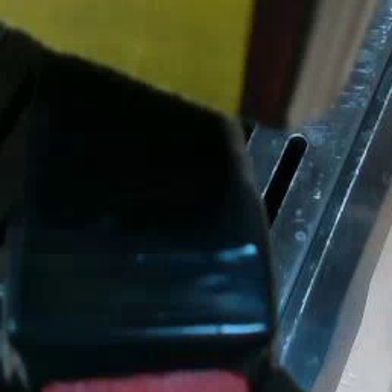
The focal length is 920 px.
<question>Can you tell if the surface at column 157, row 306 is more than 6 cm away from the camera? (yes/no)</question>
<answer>Yes</answer>
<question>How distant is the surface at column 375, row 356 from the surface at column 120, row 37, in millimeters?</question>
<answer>252 mm</answer>
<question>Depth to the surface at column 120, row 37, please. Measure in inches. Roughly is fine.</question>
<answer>3 in</answer>
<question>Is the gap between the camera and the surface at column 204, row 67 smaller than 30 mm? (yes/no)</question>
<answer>No</answer>
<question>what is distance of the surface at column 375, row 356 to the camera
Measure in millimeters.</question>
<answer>303 mm</answer>
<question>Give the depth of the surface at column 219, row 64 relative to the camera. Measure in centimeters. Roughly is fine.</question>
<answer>7 cm</answer>
